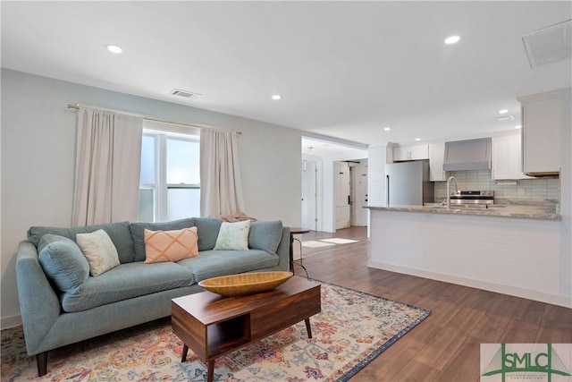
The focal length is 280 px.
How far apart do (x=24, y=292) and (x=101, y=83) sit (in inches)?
84.1

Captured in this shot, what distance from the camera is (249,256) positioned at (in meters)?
3.12

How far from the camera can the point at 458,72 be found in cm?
272

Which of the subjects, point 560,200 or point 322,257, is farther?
point 322,257

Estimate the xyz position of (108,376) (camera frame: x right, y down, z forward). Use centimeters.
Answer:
(-116, 121, 184)

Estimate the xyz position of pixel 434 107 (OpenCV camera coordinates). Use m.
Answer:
(2.04, -1.14, 3.88)

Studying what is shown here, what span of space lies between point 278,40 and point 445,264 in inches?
136

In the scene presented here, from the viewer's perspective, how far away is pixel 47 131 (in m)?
2.78

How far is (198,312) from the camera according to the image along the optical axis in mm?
1774

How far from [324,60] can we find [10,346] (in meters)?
3.43

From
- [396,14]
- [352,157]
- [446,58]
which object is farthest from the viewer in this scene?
[352,157]

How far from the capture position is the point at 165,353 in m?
2.10

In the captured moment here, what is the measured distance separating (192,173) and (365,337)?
299 centimetres

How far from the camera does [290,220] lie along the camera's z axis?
5094 millimetres

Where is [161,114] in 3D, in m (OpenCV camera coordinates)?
(-1.57, -0.96, 3.56)

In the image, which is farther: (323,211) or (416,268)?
(323,211)

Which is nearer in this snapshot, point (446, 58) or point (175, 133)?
point (446, 58)

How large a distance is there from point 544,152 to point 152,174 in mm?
4657

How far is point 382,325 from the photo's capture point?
2494mm

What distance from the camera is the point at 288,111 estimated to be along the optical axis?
4035mm

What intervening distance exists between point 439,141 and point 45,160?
6.70 meters

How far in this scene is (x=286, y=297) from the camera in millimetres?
2037

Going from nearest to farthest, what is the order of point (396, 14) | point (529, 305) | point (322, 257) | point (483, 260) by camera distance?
point (396, 14), point (529, 305), point (483, 260), point (322, 257)
